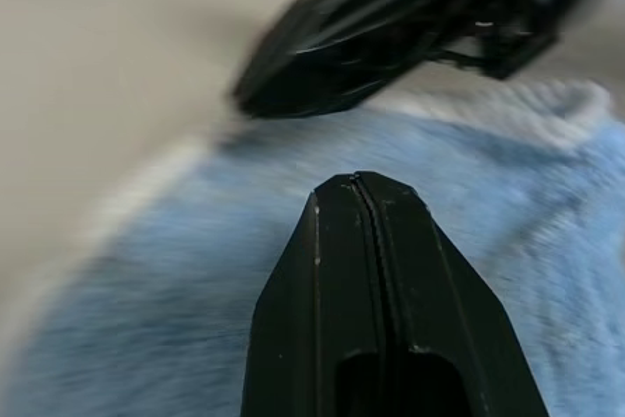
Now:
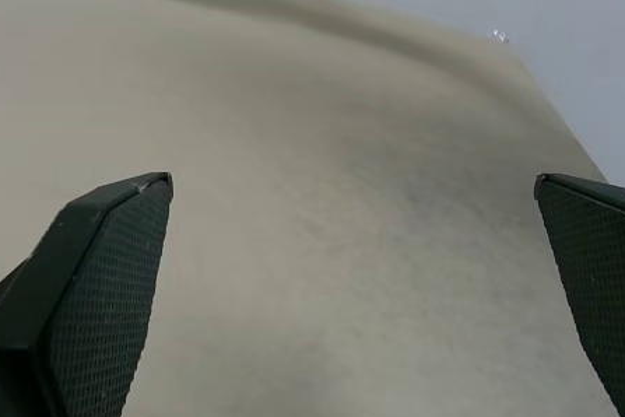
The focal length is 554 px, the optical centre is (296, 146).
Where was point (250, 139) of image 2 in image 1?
hidden
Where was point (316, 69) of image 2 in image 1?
out of view
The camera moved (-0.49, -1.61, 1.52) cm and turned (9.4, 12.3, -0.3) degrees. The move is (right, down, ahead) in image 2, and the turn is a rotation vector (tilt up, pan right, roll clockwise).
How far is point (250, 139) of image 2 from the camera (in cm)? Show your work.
Same point in image 1: hidden, so can't triangulate
Depth by eye: about 29.1 cm
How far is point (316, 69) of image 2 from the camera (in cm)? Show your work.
Same point in image 1: out of view, so can't triangulate
Depth by eye: about 40.6 cm
